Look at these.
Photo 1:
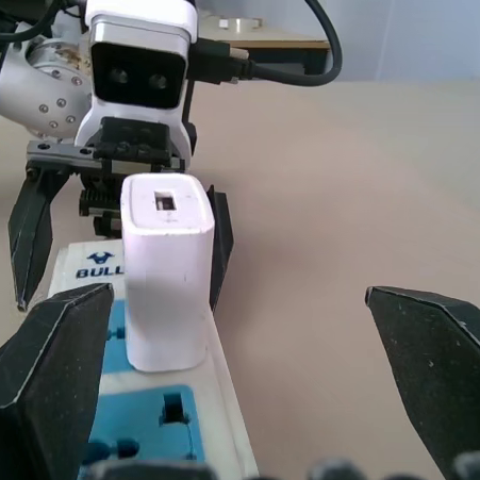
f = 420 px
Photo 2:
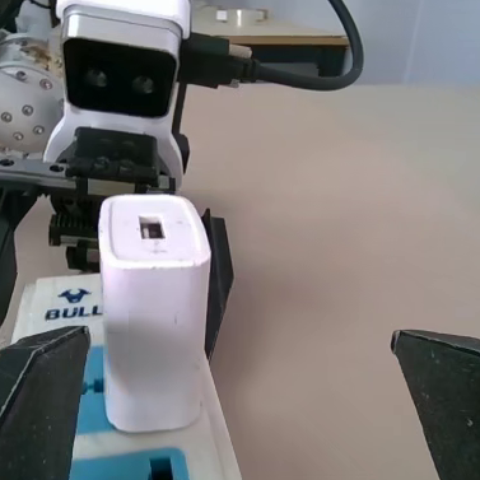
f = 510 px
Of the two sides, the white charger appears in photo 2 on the left.
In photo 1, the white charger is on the left.
